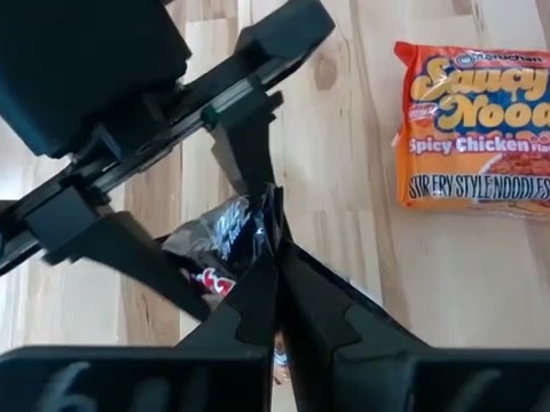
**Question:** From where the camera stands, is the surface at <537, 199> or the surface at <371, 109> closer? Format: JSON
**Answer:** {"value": "surface at <537, 199>"}

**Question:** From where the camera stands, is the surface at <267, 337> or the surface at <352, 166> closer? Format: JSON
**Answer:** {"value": "surface at <267, 337>"}

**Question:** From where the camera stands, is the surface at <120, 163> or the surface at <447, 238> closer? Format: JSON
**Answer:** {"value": "surface at <120, 163>"}

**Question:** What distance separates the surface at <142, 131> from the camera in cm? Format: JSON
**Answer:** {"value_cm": 12.4}

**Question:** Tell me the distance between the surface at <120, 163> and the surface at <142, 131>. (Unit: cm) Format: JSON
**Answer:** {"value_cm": 3.0}

